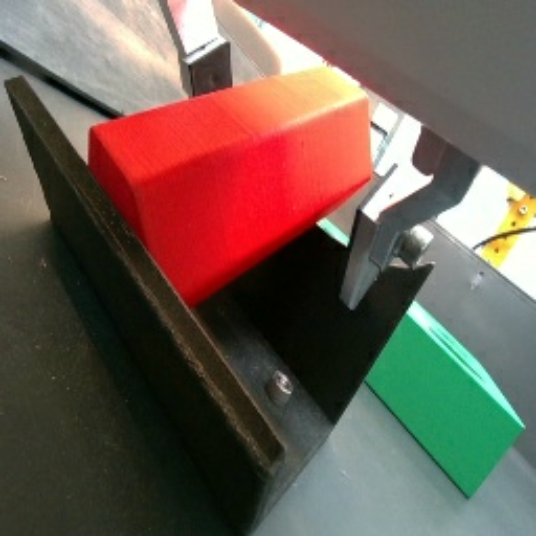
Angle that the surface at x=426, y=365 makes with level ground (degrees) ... 89
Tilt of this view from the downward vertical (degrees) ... 77
